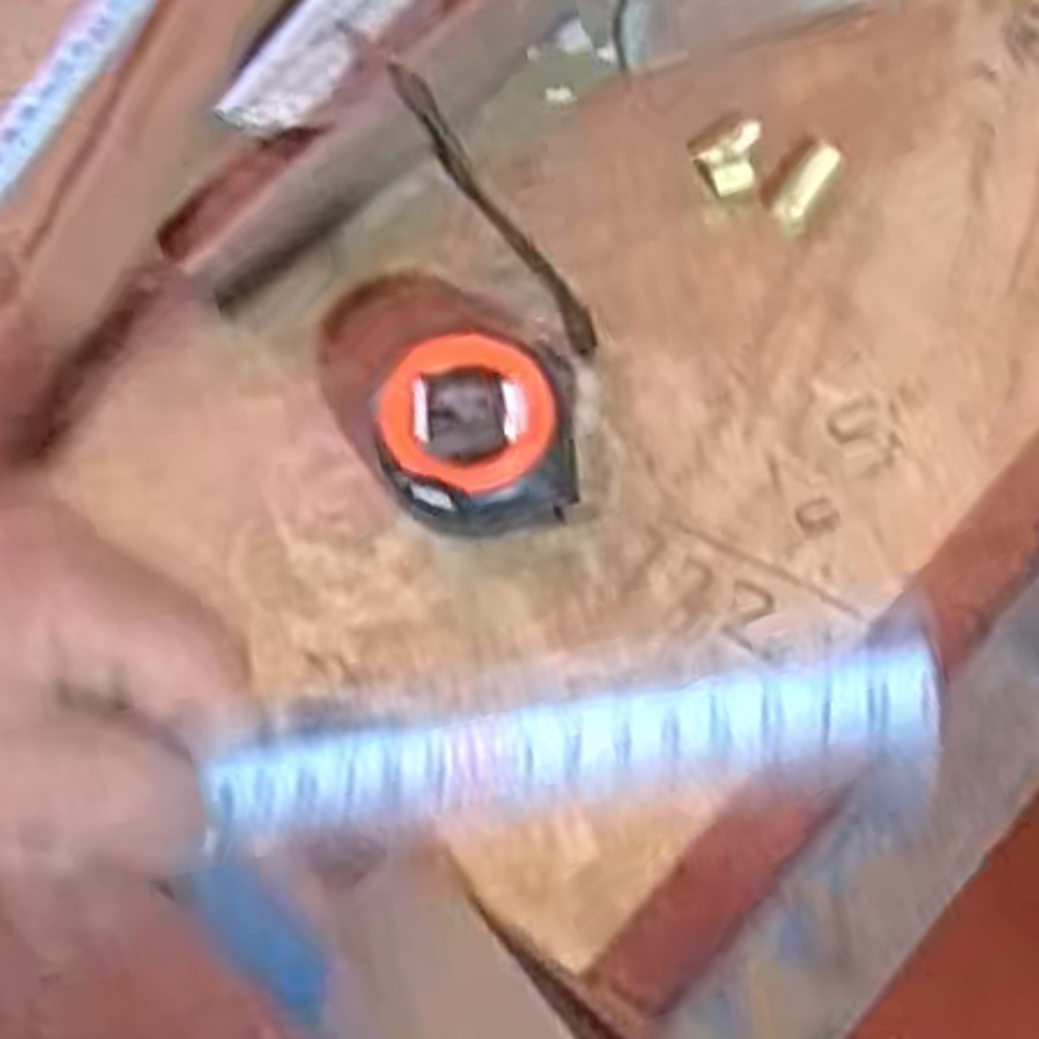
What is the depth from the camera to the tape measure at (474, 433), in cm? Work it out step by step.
Opposite edges: (369, 433), (576, 433)
Physical size across the view ~ 6.3 cm
Apparent size = 576 - 369 = 207 px
Focal length ~ 1550 px
Distance = focal length * physical size / apparent size = 1550 * 6.3 / 207 = 47.2 cm
